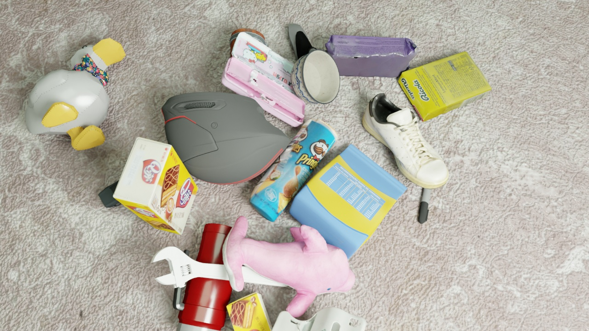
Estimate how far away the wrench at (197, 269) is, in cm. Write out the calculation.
Edges: (158, 251), (285, 286)
True size parallel to the image plane ≈ 23.6 cm
Size in the image = sqrt((285 - 158)^2 + (286 - 251)^2) = 132 px
Focal length ≈ 420 px
Depth = focal length * true size / size in the image = 420 * 23.6 / 132 = 75.1 cm
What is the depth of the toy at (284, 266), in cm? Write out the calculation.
Edges: (227, 235), (349, 290)
True size parallel to the image plane ≈ 24.4 cm
Size in the image = sqrt((349 - 227)^2 + (290 - 235)^2) = 134 px
Depth = focal length * true size / size in the image = 420 * 24.4 / 134 = 76.5 cm
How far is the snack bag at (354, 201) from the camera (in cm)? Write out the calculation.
Edges: (384, 169), (326, 242)
True size parallel to the image plane ≈ 18.8 cm
Size in the image = sqrt((384 - 326)^2 + (242 - 169)^2) = 93 px
Depth = focal length * true size / size in the image = 420 * 18.8 / 93 = 84.9 cm
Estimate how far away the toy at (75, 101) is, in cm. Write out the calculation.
Edges: (103, 38), (76, 150)
True size parallel to the image plane ≈ 24.3 cm
Size in the image = sqrt((103 - 76)^2 + (150 - 38)^2) = 115 px
Depth = focal length * true size / size in the image = 420 * 24.3 / 115 = 88.7 cm
